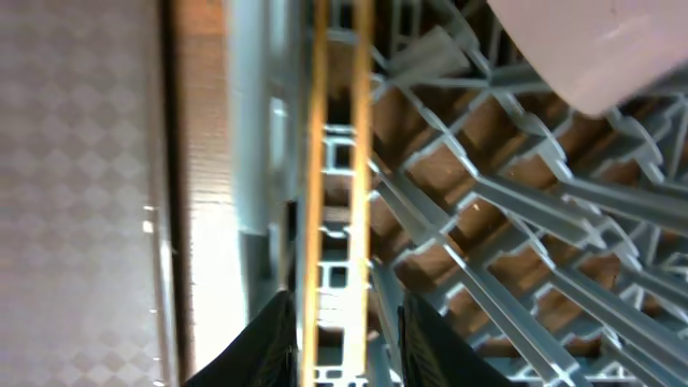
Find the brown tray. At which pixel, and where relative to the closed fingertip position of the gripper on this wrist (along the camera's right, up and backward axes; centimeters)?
[76, 161], offset (-14.2, 5.1, -9.1)

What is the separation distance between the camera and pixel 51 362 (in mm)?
212

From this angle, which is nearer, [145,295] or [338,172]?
[338,172]

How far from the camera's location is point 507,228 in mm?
202

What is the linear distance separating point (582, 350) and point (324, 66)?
24.3 cm

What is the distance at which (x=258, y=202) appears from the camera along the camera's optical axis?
0.099 m

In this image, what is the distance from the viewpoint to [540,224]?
0.131 metres

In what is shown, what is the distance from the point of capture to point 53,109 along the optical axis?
7.06 inches

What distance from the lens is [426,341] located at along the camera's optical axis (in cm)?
6.8

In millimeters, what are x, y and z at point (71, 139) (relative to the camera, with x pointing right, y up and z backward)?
(-143, 28, -183)

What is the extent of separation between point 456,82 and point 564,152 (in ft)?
0.256

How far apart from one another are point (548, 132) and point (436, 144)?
56mm

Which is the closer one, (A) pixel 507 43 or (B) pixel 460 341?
(B) pixel 460 341

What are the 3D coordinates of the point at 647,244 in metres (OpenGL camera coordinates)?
(0.178, -0.031, -0.200)

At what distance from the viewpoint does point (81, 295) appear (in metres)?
0.203

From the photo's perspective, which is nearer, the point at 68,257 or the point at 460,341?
the point at 460,341

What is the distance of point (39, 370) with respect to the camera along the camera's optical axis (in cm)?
21.2

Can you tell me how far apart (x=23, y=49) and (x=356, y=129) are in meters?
0.171
